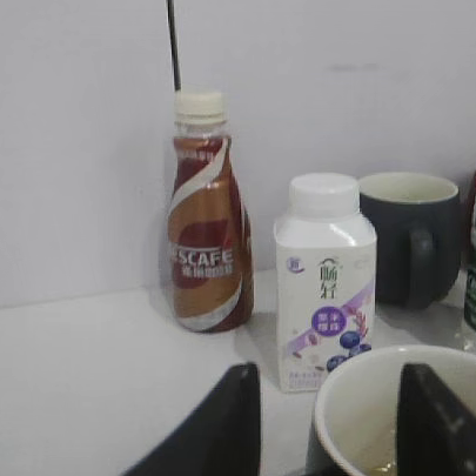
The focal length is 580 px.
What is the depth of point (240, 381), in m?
0.106
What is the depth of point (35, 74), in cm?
38.0
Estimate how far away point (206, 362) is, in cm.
36.2
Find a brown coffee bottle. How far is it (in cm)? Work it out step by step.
Position in the image: (209, 222)
Opposite edges: (199, 91), (215, 331)
Size in pixels = sqrt((215 - 199)**2 + (331 - 91)**2) = 241 px
Actual size ~ 15.6 cm
Distance = focal length * actual size / size in pixels = 580 * 15.6 / 241 = 37.5 cm
